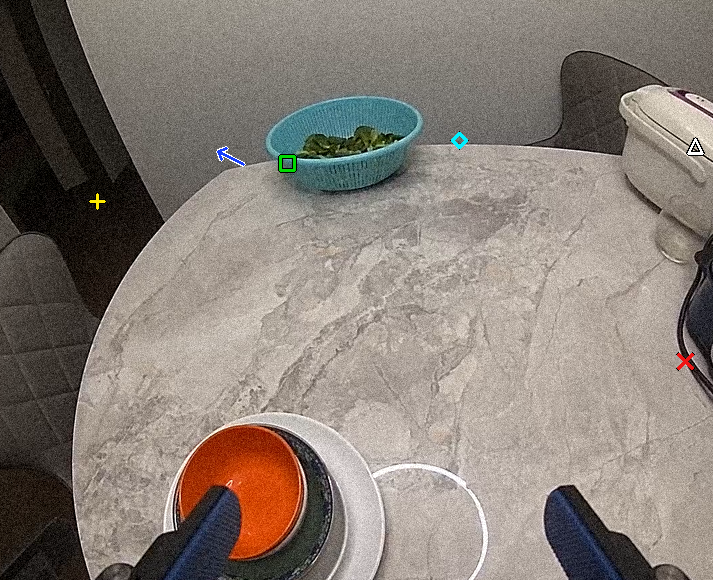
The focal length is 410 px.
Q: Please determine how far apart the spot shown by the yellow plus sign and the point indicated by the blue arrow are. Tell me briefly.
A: I'd say 1.893 m.
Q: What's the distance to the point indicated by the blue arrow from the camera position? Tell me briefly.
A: 1.126 m, roughly.
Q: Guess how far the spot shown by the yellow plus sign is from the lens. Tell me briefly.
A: Maybe 2.408 m.
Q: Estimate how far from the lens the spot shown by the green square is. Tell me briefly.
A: Roughly 0.576 m from the viewpoint.
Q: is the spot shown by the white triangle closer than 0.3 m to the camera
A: Nope.
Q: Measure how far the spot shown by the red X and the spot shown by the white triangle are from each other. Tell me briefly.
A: Just about 0.301 m.
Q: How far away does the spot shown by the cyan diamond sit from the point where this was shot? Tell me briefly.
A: Close to 1.124 m.
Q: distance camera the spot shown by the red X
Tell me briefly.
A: Looks like 0.368 m.
